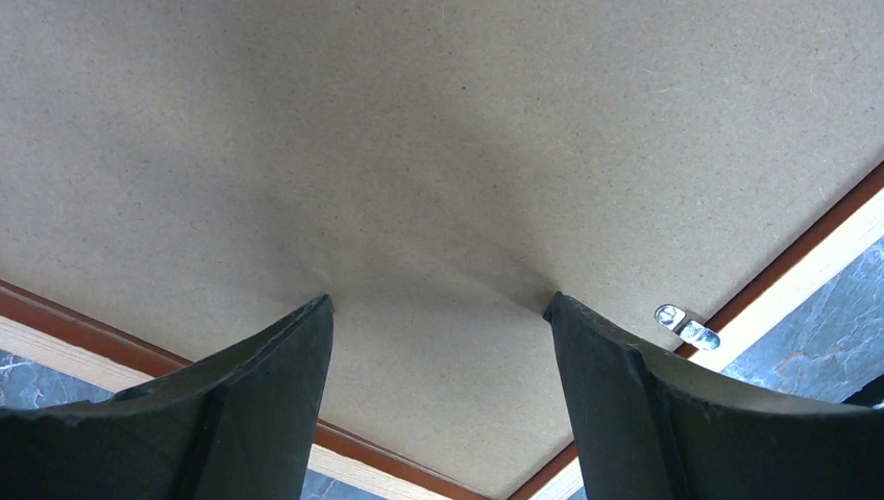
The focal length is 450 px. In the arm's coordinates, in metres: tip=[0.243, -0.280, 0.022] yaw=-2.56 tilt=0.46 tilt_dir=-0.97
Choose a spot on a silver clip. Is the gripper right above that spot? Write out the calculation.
Silver clip: pixel (670, 315)
Spot straight below the gripper: (443, 304)
Gap right in the picture ≈ 0.078 m
Gap up in the picture ≈ -0.005 m
Picture right, in the arm's axes = (cos(yaw), sin(yaw)) = (cos(-2.56), sin(-2.56)) = (-0.836, -0.549)
Picture up, in the arm's axes = (-sin(yaw), cos(yaw)) = (0.549, -0.836)
Move = gap right * picture right + gap up * picture up = 0.078 * (-0.836, -0.549) + (-0.005) * (0.549, -0.836) = (-0.068, -0.039) m
New position = tip + move = (0.243, -0.280) + (-0.068, -0.039) = (0.175, -0.319) m
Distance to move = sqrt((-0.068)^2 + (-0.039)^2) = 0.078 m
Lined up (within 0.02 m)? 0.078 >= 0.02, so no
